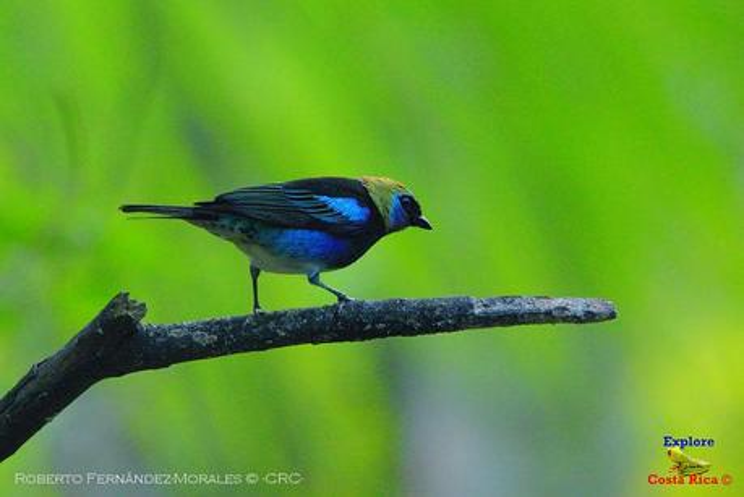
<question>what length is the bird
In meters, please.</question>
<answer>0.123</answer>
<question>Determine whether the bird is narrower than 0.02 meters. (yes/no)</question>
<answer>No</answer>
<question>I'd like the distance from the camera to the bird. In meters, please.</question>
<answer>0.626</answer>
